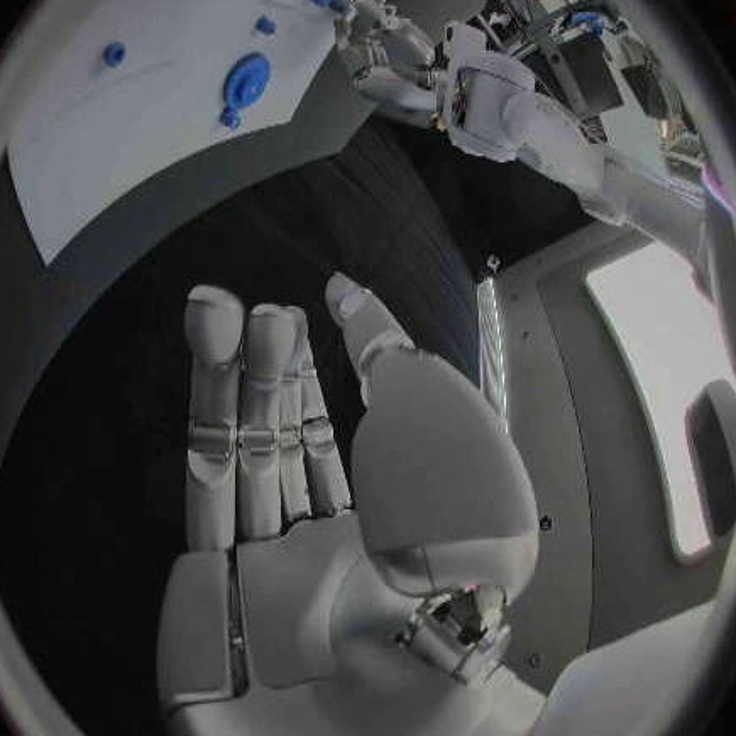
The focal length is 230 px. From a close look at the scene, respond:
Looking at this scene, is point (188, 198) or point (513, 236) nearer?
point (188, 198)

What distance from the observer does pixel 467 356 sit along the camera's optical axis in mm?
2035

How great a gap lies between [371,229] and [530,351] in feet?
5.26

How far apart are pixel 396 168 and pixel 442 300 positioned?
3.471 ft

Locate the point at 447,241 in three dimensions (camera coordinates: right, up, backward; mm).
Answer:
(902, 1143, -2351)

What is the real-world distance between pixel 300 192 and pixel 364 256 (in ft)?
1.36

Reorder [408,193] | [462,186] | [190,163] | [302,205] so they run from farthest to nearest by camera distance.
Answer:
[462,186] > [408,193] > [302,205] > [190,163]

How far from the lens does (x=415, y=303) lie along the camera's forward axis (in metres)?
1.44

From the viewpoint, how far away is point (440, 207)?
2596 millimetres

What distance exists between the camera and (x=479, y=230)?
2.55 meters

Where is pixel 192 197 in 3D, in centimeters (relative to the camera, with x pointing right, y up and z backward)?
(-25.8, 21.1, -24.2)

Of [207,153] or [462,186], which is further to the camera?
[462,186]

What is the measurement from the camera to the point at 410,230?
5.386ft

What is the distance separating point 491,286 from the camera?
2701 mm

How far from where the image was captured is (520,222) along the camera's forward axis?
2.23m

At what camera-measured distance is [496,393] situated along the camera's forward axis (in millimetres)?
1805

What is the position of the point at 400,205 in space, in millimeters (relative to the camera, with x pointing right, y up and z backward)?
(263, 1018, -1619)

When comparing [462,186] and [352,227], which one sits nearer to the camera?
[352,227]

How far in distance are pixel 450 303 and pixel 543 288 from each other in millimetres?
1144

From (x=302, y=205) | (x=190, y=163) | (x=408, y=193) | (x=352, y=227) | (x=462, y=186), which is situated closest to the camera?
(x=190, y=163)

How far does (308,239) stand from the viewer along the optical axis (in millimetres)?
868

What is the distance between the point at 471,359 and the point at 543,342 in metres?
0.70

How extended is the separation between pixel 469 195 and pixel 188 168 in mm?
2970
